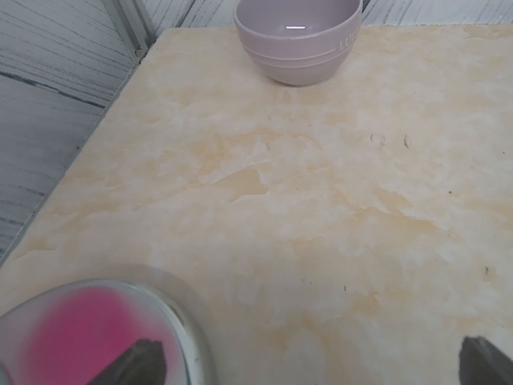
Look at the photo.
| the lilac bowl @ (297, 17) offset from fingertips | Right 0.4 cm, up 6.4 cm and forward 28.3 cm. |
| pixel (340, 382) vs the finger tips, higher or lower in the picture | Lower. |
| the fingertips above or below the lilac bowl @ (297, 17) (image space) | Below. |
